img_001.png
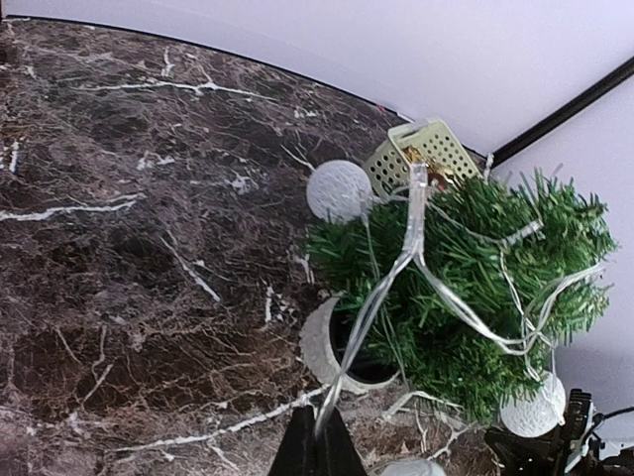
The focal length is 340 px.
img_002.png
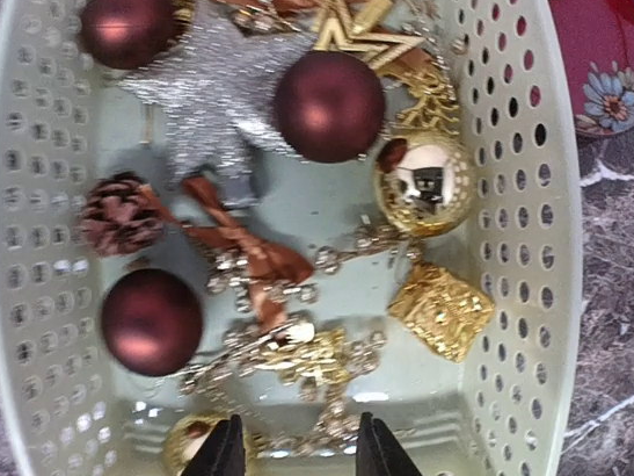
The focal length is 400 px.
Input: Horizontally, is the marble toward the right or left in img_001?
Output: Left.
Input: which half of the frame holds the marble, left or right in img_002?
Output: Right.
